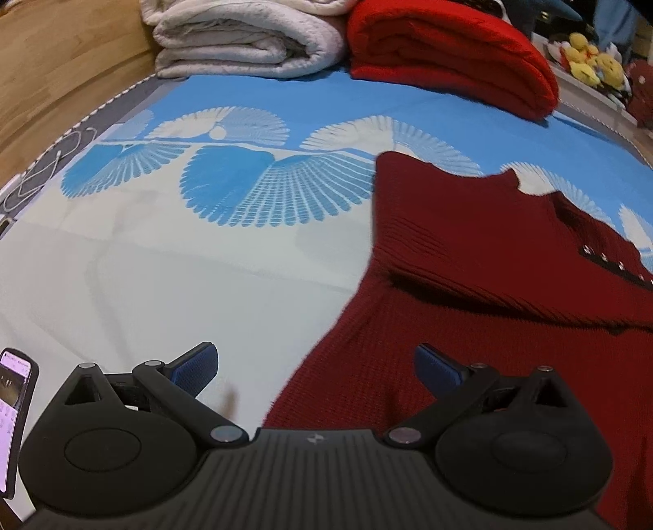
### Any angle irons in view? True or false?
False.

### distance camera pixel (487, 55)
I need it in inches.
19.2 inches.

### For this image, determine the depth of the blue-and-white bedspread @ (203, 265). I need it in inches.
10.9 inches.

### At which pixel can you see a folded bright red blanket, and how far away, in inches?
(449, 53), 20.7 inches

### I need the actual distance from pixel (453, 144) to pixel (177, 443), not the on-screen one. I need it in inches.
20.9 inches.

